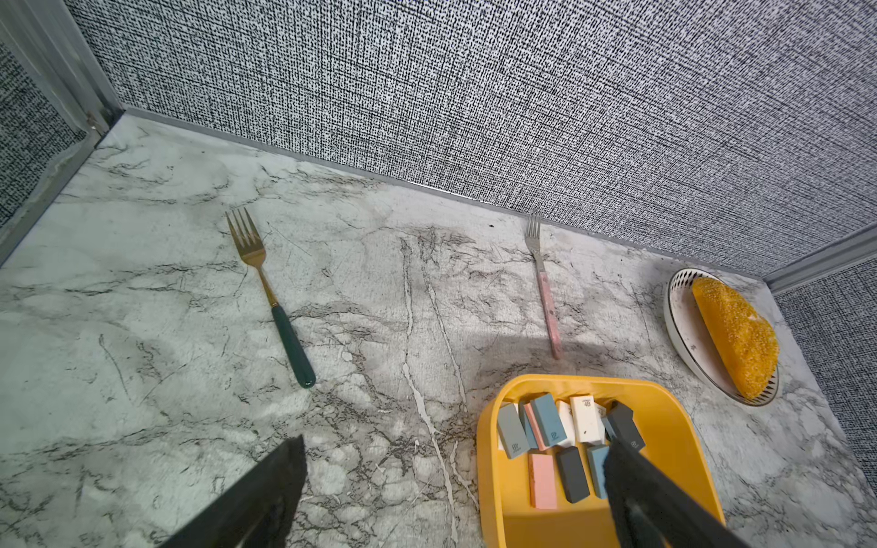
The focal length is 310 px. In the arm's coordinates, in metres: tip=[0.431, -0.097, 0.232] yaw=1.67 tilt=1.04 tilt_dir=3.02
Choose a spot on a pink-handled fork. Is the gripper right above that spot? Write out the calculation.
Pink-handled fork: pixel (531, 236)
Going straight down, the gripper lands at: (366, 464)
Gap right in the picture ≈ 0.208 m
Gap up in the picture ≈ 0.279 m
Picture right, in the arm's axes = (cos(yaw), sin(yaw)) = (cos(1.67), sin(1.67)) = (-0.099, 0.995)
Picture up, in the arm's axes = (-sin(yaw), cos(yaw)) = (-0.995, -0.099)
Move = gap right · picture right + gap up · picture up = 0.208 · (-0.099, 0.995) + 0.279 · (-0.995, -0.099) = (-0.298, 0.179) m
Goal = tip + move = (0.431, -0.097) + (-0.298, 0.179) = (0.133, 0.082) m
Distance to move = √((-0.298)² + 0.179²) = 0.348 m
Lined up (within 0.02 m)? 0.348 ≥ 0.02, so no
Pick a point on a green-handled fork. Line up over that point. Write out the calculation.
Green-handled fork: pixel (248, 240)
Going straight down, the gripper lands at: (366, 464)
Gap right in the picture ≈ -0.148 m
Gap up in the picture ≈ 0.192 m
Picture right, in the arm's axes = (cos(yaw), sin(yaw)) = (cos(1.67), sin(1.67)) = (-0.099, 0.995)
Picture up, in the arm's axes = (-sin(yaw), cos(yaw)) = (-0.995, -0.099)
Move = gap right · picture right + gap up · picture up = -0.148 · (-0.099, 0.995) + 0.192 · (-0.995, -0.099) = (-0.176, -0.166) m
Goal = tip + move = (0.431, -0.097) + (-0.176, -0.166) = (0.255, -0.263) m
Distance to move = √((-0.176)² + (-0.166)²) = 0.242 m
Lined up before moving (within 0.02 m)? 0.242 ≥ 0.02, so no
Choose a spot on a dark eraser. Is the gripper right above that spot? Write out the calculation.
Dark eraser: pixel (573, 480)
Going straight down, the gripper lands at: (366, 464)
Gap right in the picture ≈ 0.207 m
Gap up in the picture ≈ -0.015 m
Picture right, in the arm's axes = (cos(yaw), sin(yaw)) = (cos(1.67), sin(1.67)) = (-0.099, 0.995)
Picture up, in the arm's axes = (-sin(yaw), cos(yaw)) = (-0.995, -0.099)
Move = gap right · picture right + gap up · picture up = 0.207 · (-0.099, 0.995) + (-0.015) · (-0.995, -0.099) = (-0.006, 0.207) m
Goal = tip + move = (0.431, -0.097) + (-0.006, 0.207) = (0.425, 0.110) m
Distance to move = √((-0.006)² + 0.207²) = 0.207 m
Lined up (within 0.02 m)? 0.207 ≥ 0.02, so no
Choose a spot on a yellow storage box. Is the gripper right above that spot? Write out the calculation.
Yellow storage box: pixel (516, 526)
Going straight down, the gripper lands at: (366, 464)
Gap right in the picture ≈ 0.144 m
Gap up in the picture ≈ -0.048 m
Picture right, in the arm's axes = (cos(yaw), sin(yaw)) = (cos(1.67), sin(1.67)) = (-0.099, 0.995)
Picture up, in the arm's axes = (-sin(yaw), cos(yaw)) = (-0.995, -0.099)
Move = gap right · picture right + gap up · picture up = 0.144 · (-0.099, 0.995) + (-0.048) · (-0.995, -0.099) = (0.034, 0.148) m
Goal = tip + move = (0.431, -0.097) + (0.034, 0.148) = (0.465, 0.051) m
Distance to move = √(0.034² + 0.148²) = 0.152 m
Lined up (within 0.02 m)? 0.152 ≥ 0.02, so no
